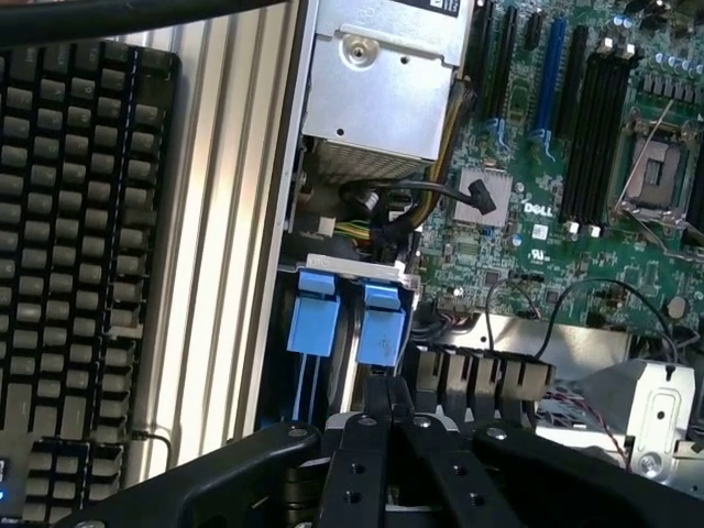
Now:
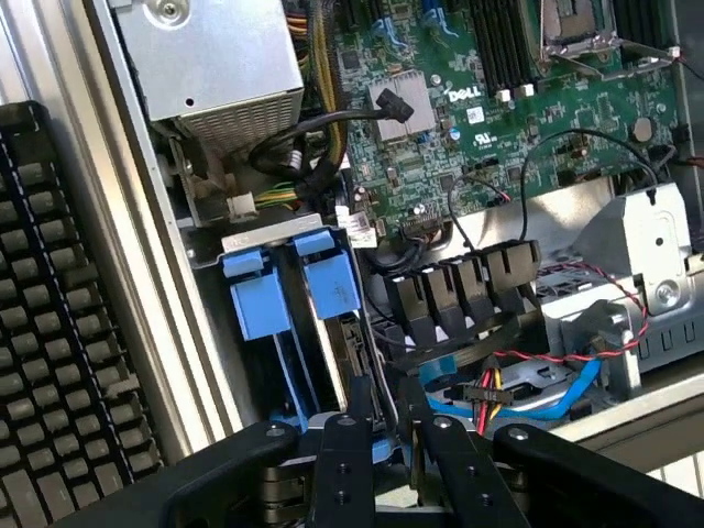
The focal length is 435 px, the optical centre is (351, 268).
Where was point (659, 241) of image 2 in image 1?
[661, 414]
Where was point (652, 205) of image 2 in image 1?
[667, 380]
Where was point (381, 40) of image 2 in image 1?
[488, 134]
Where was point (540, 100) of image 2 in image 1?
[600, 244]
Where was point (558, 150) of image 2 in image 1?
[597, 292]
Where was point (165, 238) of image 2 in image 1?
[265, 232]
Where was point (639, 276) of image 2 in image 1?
[631, 438]
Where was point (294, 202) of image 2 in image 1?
[361, 241]
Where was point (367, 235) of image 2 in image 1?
hidden
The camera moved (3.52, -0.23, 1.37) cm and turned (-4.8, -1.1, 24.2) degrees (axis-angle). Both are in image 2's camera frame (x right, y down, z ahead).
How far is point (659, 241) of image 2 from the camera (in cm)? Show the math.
Match in image 1: (661, 414)
Lens distortion: small
With the camera's turn undone = (661, 414) rotated by (4.8, 1.1, -24.2) degrees = (695, 237)
Disparity in x = 695 - 659 = 36 px
Pixels from centre = 695 - 351 = 344 px
Depth = (focal length × move right - pixels from centre × move ahead) / disparity = (435 × 3.52 - 344 × 1.37) / 36 = (1531.2 - 471.28) / 36 = 1059.92 / 36 = 29.4 cm
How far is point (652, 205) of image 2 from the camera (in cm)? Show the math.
Match in image 1: (667, 380)
Lens distortion: small
With the camera's turn undone = (667, 380) rotated by (4.8, 1.1, -24.2) degrees = (689, 203)
Disparity in x = 689 - 652 = 37 px
Pixels from centre = 689 - 351 = 338 px
Depth = (focal length × move right - pixels from centre × move ahead) / disparity = (435 × 3.52 - 338 × 1.37) / 37 = (1531.2 - 463.06) / 37 = 1068.14 / 37 = 28.9 cm
